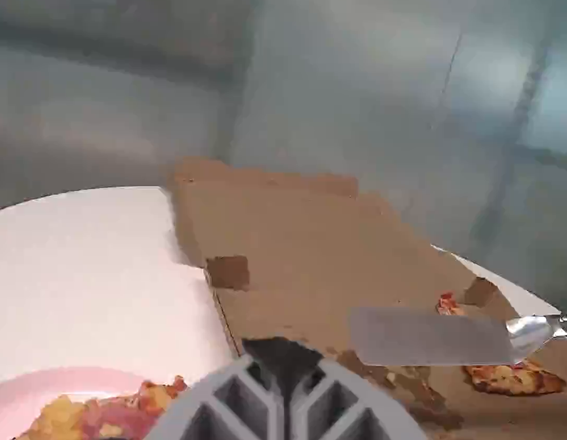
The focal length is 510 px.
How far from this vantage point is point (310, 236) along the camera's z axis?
838mm

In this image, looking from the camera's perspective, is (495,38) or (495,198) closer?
(495,38)

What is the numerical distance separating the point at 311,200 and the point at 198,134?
0.263m

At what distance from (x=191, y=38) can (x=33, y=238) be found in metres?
0.523

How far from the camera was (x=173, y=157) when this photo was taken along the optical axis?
1.026m

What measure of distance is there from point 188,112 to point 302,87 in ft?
0.785

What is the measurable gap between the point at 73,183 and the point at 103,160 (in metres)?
0.075

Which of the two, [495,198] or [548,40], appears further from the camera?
[495,198]

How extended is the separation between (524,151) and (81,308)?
1.148 metres

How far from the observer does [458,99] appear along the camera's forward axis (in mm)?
1155

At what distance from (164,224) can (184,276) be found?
6.38 inches

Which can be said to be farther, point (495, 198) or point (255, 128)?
point (495, 198)

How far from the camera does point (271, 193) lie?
39.37 inches

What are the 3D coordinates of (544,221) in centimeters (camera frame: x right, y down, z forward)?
(72.4, 0.4, 136.7)

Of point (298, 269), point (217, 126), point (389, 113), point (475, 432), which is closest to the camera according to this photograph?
point (475, 432)

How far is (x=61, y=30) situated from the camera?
0.880 meters

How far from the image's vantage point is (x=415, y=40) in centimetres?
107.3

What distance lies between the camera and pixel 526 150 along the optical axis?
4.131 ft

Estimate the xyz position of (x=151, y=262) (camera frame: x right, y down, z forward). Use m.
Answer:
(-0.164, 0.052, 0.627)

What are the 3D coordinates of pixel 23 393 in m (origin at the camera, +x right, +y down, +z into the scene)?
(-0.192, 0.127, 0.358)

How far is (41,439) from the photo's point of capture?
0.307 meters

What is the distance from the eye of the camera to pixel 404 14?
3.423 ft

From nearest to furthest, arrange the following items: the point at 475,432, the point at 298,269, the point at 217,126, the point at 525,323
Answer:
the point at 525,323, the point at 475,432, the point at 298,269, the point at 217,126
